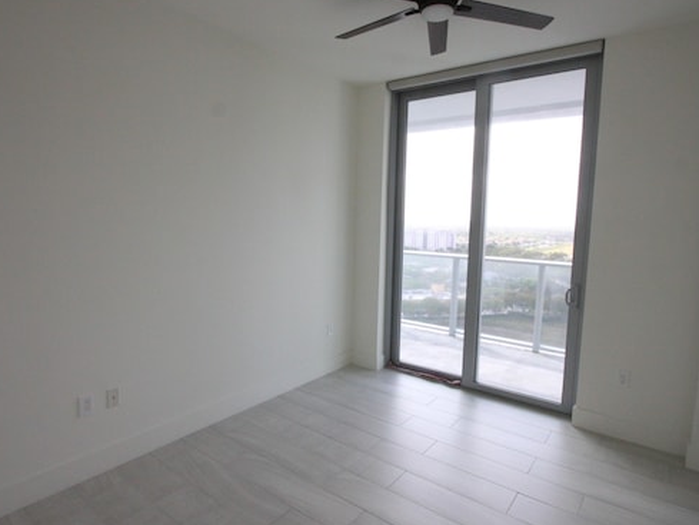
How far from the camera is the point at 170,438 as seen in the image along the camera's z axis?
8.65 feet

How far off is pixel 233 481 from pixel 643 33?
3.56 meters

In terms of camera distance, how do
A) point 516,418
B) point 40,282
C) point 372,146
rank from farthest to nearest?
point 372,146 → point 516,418 → point 40,282

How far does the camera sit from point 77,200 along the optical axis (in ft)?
6.97

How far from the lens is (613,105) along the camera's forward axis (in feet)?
8.90

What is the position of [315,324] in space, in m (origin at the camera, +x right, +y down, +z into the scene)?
(-0.30, 0.55, 3.73)

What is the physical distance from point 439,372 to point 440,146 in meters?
2.04

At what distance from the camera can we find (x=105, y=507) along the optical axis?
2045 millimetres

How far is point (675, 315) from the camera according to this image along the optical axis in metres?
2.62

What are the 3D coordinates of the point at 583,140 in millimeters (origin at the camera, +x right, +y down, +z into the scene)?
(1642, -851, 2955)

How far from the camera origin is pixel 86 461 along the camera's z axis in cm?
224

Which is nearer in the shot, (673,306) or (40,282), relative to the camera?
(40,282)

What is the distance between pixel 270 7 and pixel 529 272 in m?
2.88

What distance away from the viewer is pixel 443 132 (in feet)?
12.2

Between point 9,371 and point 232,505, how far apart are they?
48.7 inches

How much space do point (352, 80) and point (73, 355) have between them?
9.76 feet

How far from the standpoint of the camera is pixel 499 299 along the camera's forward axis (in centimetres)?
370

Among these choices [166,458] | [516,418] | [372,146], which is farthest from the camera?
[372,146]

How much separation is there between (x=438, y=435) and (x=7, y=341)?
98.0 inches

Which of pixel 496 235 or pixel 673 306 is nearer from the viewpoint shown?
pixel 673 306

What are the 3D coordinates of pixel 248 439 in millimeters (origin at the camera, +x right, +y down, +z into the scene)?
(-652, 1140, 2696)

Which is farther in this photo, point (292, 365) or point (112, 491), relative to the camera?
point (292, 365)

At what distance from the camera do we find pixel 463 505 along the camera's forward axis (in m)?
2.13
